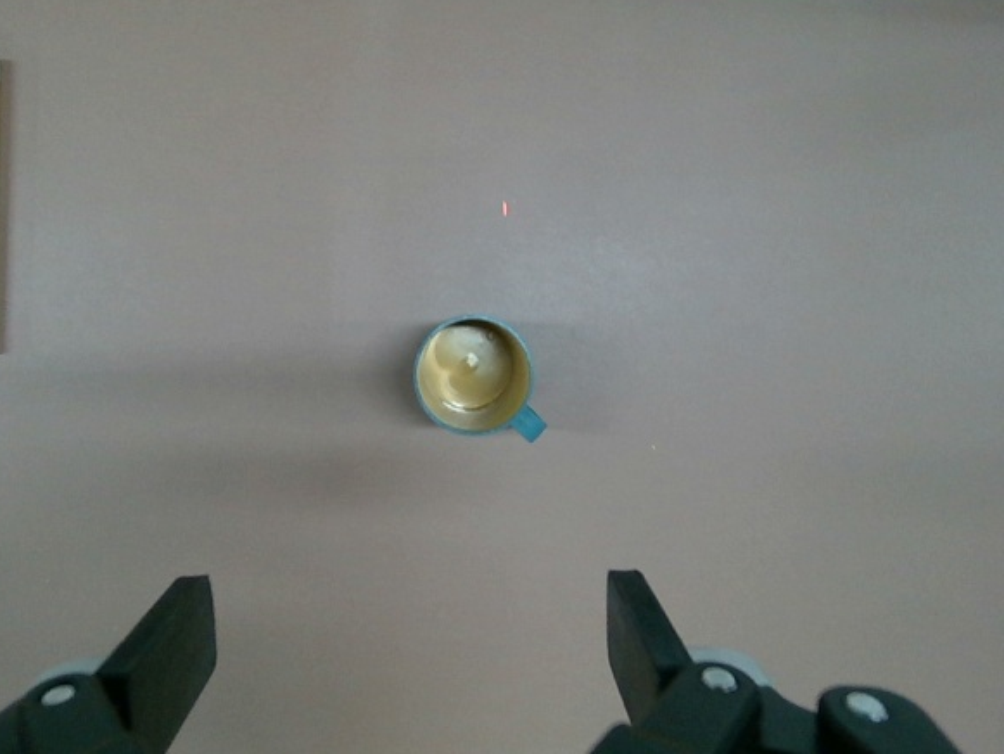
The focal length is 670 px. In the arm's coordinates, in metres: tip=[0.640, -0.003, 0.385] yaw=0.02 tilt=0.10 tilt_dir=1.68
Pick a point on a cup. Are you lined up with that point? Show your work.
Cup: at (472, 369)
Spot straight below the gripper: (442, 410)
Error right in the image ≈ 0.025 m
Error up in the image ≈ 0.032 m
Image right, in the arm's axes = (cos(yaw), sin(yaw)) = (cos(0.02), sin(0.02)) = (1.000, 0.020)
Image up, in the arm's axes = (-sin(yaw), cos(yaw)) = (-0.020, 1.000)
Move = error right × image right + error up × image up = 0.025 × (1.000, 0.020) + 0.032 × (-0.020, 1.000) = (0.024, 0.033) m
Goal = tip + move = (0.640, -0.003) + (0.024, 0.033) = (0.664, 0.030) m
Distance to move = √(0.024² + 0.033²) = 0.041 m
Lined up (within 0.02 m)? 0.041 ≥ 0.02, so no
